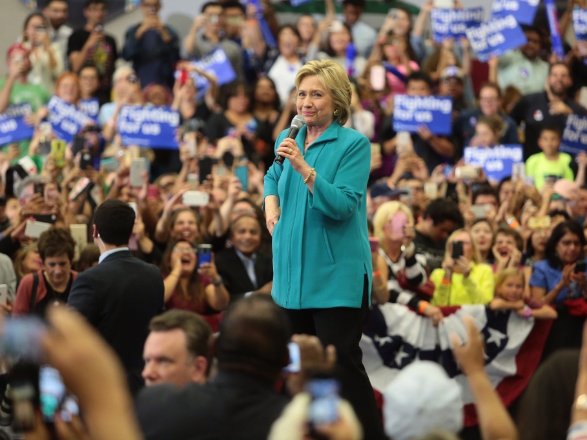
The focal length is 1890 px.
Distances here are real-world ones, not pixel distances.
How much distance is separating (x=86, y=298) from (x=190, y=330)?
2.24 metres

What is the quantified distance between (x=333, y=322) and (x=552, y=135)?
11363 millimetres

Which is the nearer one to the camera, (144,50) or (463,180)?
(463,180)

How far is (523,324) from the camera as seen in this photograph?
517 inches

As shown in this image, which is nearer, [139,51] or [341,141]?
[341,141]

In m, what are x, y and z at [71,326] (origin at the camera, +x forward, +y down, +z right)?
(3.03, 0.17, -0.36)

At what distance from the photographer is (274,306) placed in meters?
5.05

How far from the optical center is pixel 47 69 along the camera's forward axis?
69.2 feet

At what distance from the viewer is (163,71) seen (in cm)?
2190

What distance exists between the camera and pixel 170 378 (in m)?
6.51

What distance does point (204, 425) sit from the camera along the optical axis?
4.80 m

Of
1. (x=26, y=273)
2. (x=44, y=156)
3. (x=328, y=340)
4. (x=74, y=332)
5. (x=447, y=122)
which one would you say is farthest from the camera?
(x=447, y=122)

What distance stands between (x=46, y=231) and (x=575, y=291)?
13.9ft

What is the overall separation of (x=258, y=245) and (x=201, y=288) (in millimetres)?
1109

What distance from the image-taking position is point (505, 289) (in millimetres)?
13046

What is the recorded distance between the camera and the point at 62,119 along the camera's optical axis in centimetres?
1820

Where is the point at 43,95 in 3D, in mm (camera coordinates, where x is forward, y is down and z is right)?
(19939, -1317, -2635)

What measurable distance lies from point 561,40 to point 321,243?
54.1ft

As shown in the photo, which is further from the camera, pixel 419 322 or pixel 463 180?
pixel 463 180

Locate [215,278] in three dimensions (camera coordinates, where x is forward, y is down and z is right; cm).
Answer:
(1212, 37, -50)

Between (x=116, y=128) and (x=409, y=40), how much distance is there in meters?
5.87

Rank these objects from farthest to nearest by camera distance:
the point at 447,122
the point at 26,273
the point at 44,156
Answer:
the point at 447,122, the point at 44,156, the point at 26,273

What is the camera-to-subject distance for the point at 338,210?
25.5 feet
